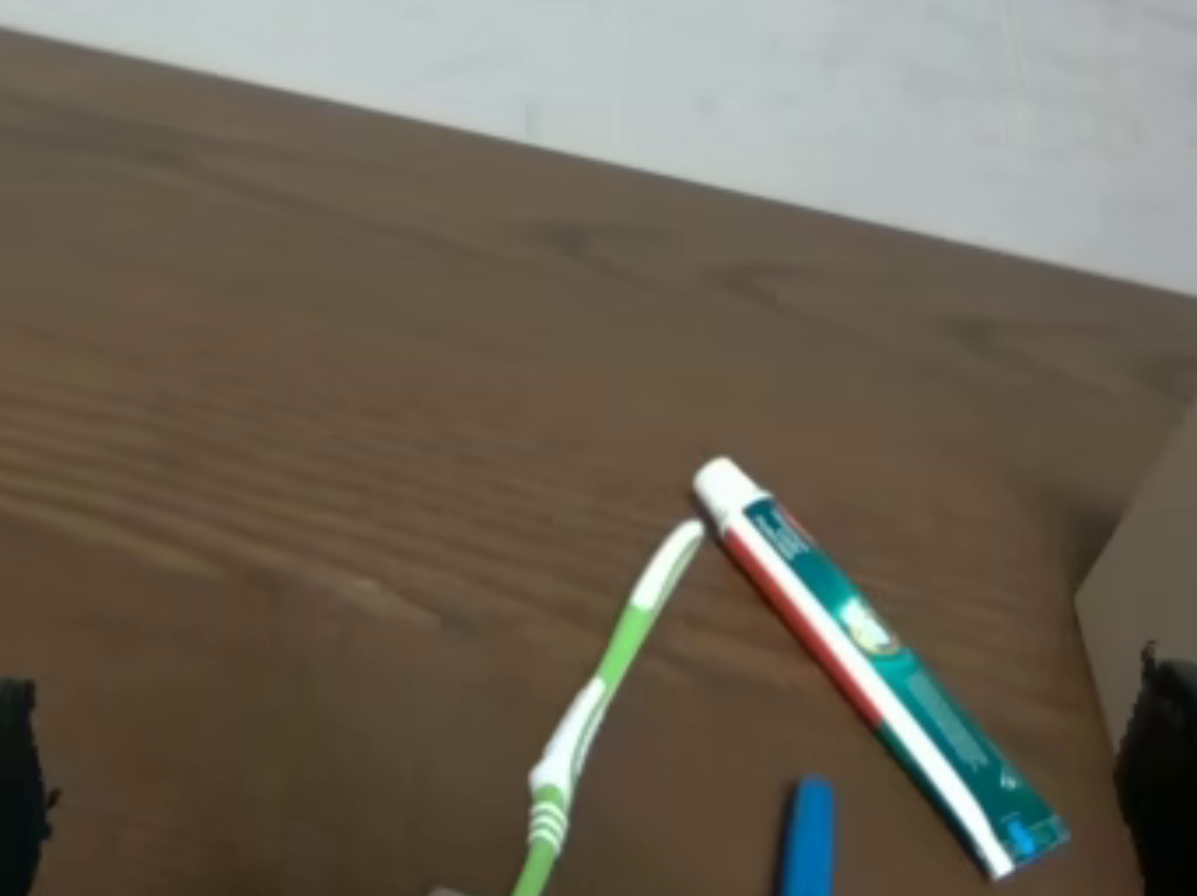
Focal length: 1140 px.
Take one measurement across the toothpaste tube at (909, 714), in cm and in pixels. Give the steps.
True size ≈ 14.3 cm
Edges: (700, 470), (1030, 855)
Size in the image = √((1030 − 700)² + (855 − 470)²) = 507 px
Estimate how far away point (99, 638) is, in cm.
29.6
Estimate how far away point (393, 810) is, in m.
0.270
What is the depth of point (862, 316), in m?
0.526
